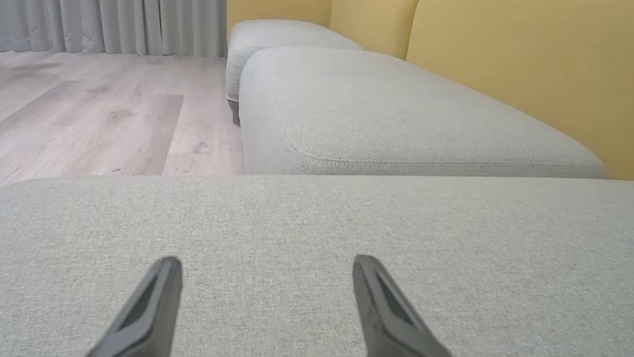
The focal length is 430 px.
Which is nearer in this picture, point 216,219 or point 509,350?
point 509,350

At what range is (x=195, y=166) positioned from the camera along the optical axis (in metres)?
1.424

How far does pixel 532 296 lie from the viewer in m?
0.285

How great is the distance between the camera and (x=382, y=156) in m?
0.659

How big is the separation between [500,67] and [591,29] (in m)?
0.268

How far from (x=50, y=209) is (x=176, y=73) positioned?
266.8cm

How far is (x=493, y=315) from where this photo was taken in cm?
26.5

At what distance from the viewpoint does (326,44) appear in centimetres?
185.7

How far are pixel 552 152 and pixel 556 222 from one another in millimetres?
395

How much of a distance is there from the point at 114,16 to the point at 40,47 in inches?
25.09

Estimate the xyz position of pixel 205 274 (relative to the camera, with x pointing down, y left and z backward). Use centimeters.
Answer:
(6.3, 7.4, -27.5)

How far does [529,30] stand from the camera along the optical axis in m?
1.059

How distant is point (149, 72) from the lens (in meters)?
2.768

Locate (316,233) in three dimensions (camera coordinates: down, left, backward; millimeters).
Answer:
(43, 1, -336)

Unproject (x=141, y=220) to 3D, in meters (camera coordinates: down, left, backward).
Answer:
(0.034, 0.144, -0.339)

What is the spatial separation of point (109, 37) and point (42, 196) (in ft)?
11.281

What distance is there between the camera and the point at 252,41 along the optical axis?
1.895m

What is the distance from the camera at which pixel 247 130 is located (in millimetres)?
1120

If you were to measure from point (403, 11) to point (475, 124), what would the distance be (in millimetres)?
1091

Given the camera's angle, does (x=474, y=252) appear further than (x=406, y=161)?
No

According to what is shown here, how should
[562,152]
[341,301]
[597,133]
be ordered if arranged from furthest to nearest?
[597,133] > [562,152] > [341,301]

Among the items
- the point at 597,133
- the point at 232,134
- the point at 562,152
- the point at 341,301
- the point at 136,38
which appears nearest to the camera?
the point at 341,301

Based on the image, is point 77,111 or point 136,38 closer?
point 77,111
